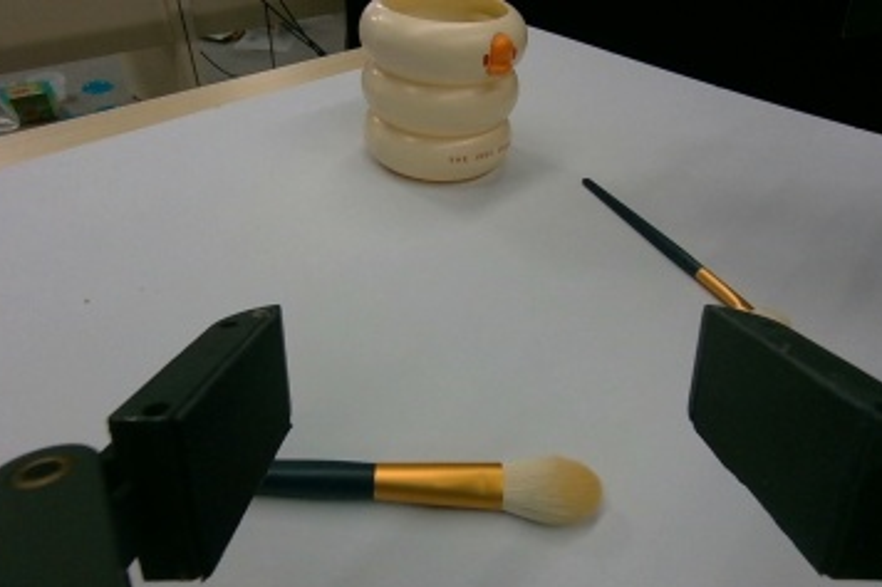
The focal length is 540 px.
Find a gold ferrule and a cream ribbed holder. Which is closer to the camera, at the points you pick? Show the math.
Gold ferrule: at (442, 484), depth ≈ 19.2 cm
Cream ribbed holder: at (442, 45), depth ≈ 29.6 cm
Compare the depths: 19.2 < 29.6
Closer to the camera: gold ferrule
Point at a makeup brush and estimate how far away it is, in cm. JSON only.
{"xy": [546, 489], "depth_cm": 19.1}
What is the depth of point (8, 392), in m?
0.215
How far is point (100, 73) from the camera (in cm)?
201.0
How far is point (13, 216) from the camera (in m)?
0.300
